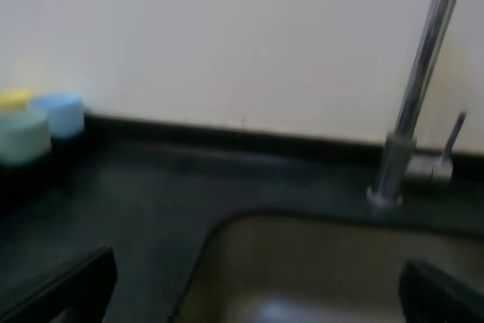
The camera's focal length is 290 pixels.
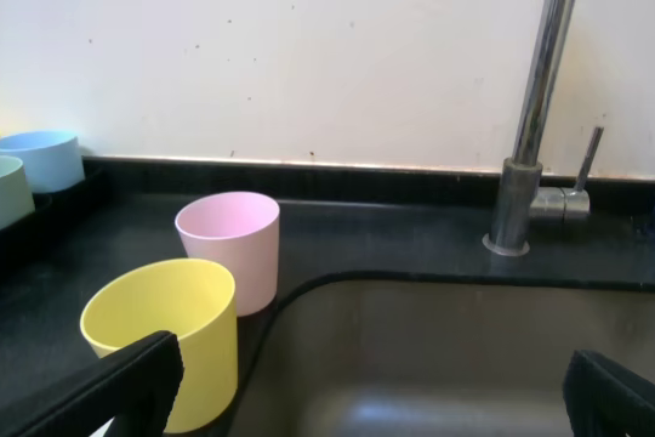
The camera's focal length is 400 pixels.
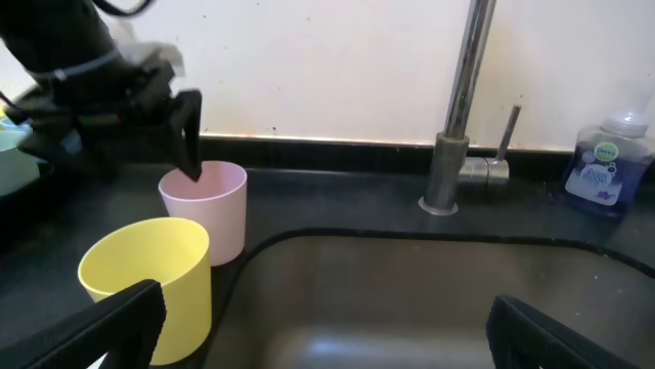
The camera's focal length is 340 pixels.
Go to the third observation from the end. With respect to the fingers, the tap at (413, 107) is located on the right.
